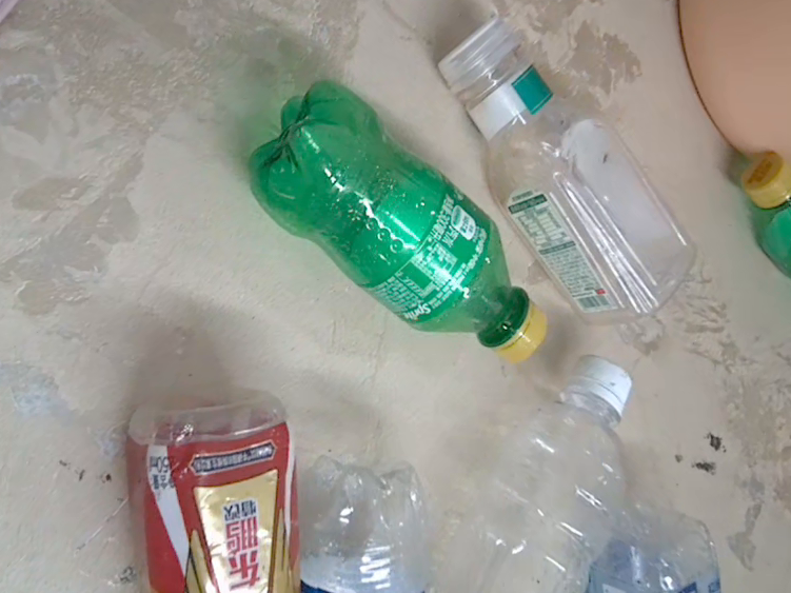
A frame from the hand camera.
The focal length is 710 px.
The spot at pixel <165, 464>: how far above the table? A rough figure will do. 0.05m
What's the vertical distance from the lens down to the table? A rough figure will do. 0.30m
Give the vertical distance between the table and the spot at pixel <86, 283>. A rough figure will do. 0.00m
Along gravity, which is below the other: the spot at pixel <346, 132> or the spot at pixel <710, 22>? The spot at pixel <710, 22>
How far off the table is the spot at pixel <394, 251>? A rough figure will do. 0.05m
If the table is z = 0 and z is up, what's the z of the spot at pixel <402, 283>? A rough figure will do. 0.05m
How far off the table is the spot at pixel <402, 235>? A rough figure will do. 0.05m
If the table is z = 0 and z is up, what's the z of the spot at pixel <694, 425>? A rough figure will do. 0.00m
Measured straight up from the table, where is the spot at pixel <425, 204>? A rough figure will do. 0.06m
